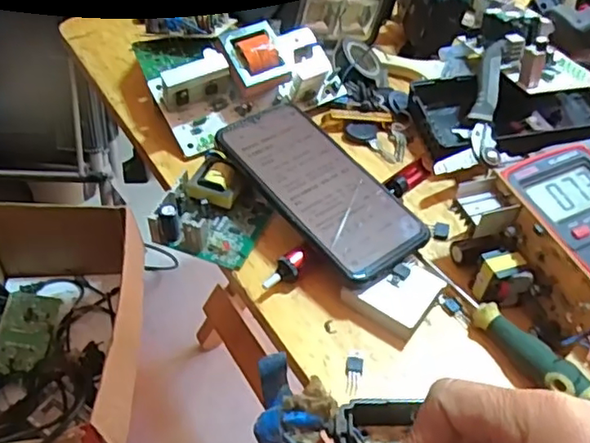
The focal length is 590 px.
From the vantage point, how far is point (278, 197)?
41.8 centimetres

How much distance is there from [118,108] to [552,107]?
39.3cm

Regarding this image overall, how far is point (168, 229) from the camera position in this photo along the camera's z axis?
42.3cm

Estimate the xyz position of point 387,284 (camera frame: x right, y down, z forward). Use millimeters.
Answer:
(61, 42, 394)

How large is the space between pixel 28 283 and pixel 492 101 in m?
0.86

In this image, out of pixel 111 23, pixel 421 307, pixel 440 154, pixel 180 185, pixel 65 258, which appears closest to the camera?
pixel 421 307

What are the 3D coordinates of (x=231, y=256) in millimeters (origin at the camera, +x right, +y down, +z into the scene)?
(-45, 25, 423)

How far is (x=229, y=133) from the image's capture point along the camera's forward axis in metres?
0.45

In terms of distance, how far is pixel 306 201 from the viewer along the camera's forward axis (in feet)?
1.38

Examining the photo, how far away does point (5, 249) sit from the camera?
100.1 cm

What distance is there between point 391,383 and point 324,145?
188 mm

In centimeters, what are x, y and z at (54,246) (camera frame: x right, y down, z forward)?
(-41.8, 4.3, 103.3)

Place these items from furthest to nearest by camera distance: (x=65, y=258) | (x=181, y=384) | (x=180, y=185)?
(x=65, y=258)
(x=181, y=384)
(x=180, y=185)

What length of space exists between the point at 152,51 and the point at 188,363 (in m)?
0.59

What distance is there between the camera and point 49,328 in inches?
36.60

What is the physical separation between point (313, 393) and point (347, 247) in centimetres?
11.3

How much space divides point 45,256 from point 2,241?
80 mm

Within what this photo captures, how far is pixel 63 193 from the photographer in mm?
1190

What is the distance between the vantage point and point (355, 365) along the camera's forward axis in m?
0.37

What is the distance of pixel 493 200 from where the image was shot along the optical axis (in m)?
0.41

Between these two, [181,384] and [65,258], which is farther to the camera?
[65,258]

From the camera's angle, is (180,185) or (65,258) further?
(65,258)

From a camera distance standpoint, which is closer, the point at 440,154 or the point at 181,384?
the point at 440,154
